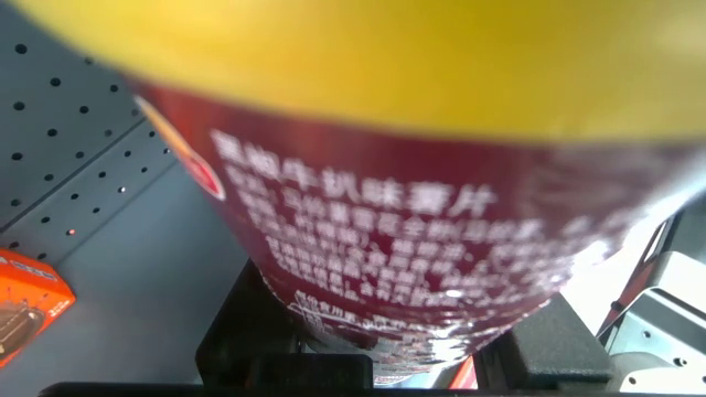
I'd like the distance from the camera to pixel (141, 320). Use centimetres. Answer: 30.7 cm
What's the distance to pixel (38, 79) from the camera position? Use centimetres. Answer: 22.0 cm
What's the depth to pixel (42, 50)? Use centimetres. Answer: 21.4 cm
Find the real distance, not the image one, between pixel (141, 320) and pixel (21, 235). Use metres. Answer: 0.108 m
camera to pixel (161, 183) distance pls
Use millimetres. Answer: 318 mm
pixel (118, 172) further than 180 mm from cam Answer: Yes
